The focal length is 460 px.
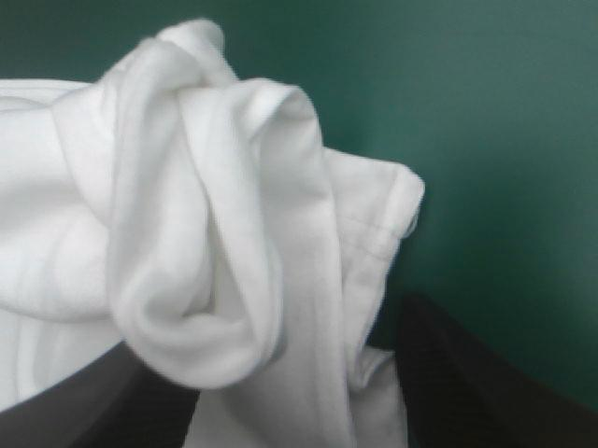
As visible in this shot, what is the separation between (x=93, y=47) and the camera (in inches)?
6.75

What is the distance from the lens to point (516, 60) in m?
0.117

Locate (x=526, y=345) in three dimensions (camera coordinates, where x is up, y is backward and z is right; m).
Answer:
(-0.035, -0.115, 0.056)

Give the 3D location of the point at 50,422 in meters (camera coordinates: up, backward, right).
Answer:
(-0.030, -0.063, -0.034)

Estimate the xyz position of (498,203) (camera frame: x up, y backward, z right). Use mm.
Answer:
(0, -118, 51)

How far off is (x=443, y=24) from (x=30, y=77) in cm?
15.7

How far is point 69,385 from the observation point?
2.96 inches

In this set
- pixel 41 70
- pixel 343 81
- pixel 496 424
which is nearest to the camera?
pixel 496 424

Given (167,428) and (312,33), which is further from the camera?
(312,33)

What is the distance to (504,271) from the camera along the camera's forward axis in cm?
11.7

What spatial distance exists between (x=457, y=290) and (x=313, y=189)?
4.6 cm

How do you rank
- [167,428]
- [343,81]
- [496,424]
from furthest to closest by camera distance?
[343,81], [167,428], [496,424]

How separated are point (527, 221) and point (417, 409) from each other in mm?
53

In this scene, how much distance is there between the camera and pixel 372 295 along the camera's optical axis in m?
0.115

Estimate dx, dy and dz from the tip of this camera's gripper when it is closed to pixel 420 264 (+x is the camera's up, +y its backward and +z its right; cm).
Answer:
(1.5, -0.2, 3.1)

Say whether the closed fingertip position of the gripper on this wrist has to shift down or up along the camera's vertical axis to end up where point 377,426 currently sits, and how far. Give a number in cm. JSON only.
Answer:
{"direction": "down", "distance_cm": 2.5}

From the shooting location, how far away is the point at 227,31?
0.490 feet

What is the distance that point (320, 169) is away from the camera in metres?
0.113

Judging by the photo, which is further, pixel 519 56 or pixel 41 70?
pixel 41 70

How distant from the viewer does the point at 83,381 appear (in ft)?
0.251

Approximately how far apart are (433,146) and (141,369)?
3.49 inches

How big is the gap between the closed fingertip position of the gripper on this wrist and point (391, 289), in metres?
0.026

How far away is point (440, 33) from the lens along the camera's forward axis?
0.124 m

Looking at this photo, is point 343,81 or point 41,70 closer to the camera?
point 343,81

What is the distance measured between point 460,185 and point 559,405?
0.202 ft

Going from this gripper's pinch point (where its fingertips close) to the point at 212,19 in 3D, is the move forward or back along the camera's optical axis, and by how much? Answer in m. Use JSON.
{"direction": "forward", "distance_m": 0.029}
